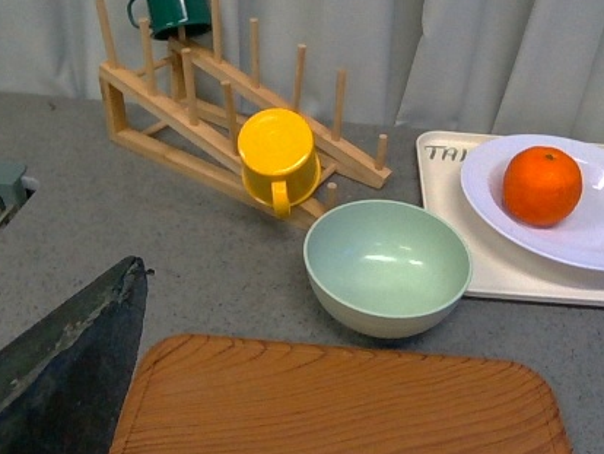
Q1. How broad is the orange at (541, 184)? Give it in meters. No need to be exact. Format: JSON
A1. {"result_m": 0.07}

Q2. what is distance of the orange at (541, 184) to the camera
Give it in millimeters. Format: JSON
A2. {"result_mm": 558}

